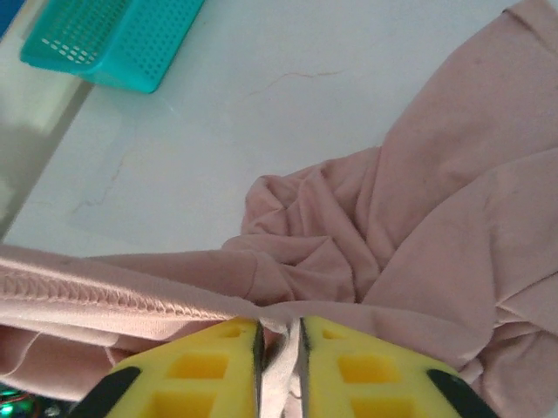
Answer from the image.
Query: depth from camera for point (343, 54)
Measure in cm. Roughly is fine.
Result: Around 39 cm.
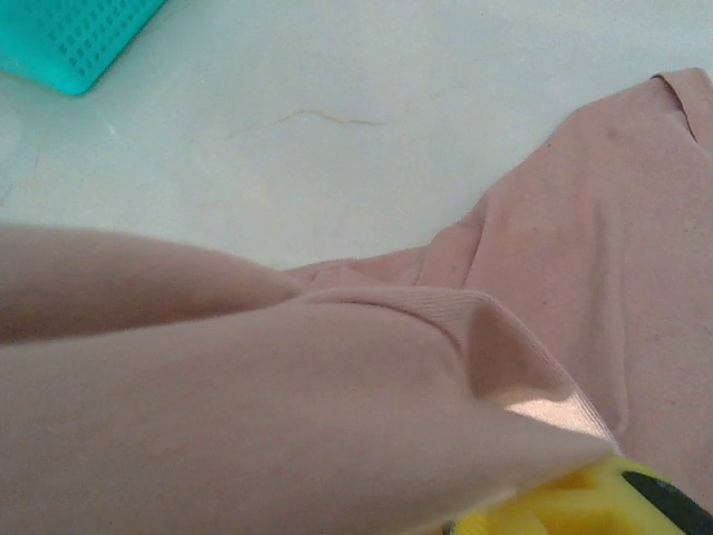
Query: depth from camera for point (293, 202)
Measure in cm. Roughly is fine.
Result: Around 32 cm.
